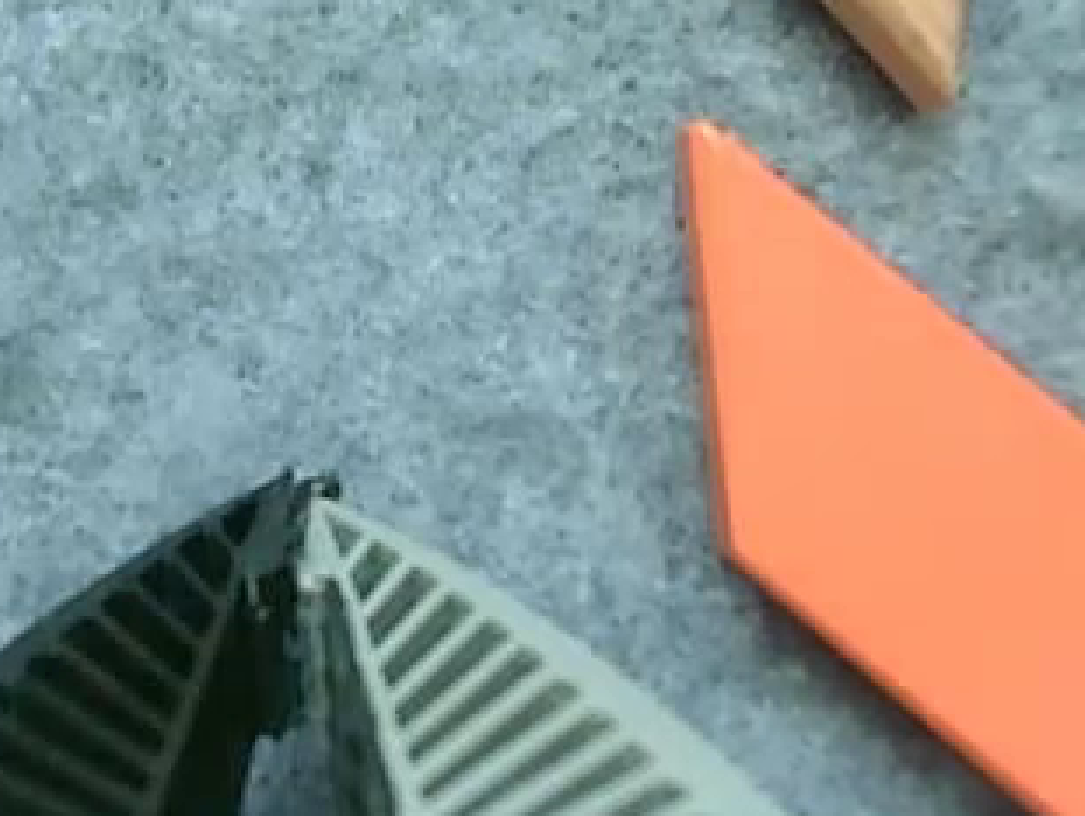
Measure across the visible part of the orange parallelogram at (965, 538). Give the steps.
Actual size ≈ 2.5 cm
Opposite edges: (859, 668), (1070, 411)
Size in pixels = √((1070 − 859)² + (668 − 411)²) = 333 px
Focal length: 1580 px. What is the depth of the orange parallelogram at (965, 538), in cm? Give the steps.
Distance from the camera = focal length × actual size / size in pixels = 1580 × 2.5 / 333 = 11.9 cm
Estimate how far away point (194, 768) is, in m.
0.099
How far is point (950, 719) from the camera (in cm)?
12.0
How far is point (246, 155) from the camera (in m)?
0.134
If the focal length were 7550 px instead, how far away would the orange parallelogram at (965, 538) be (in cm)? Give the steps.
Distance from the camera = focal length × actual size / size in pixels = 7550 × 2.5 / 333 = 56.7 cm
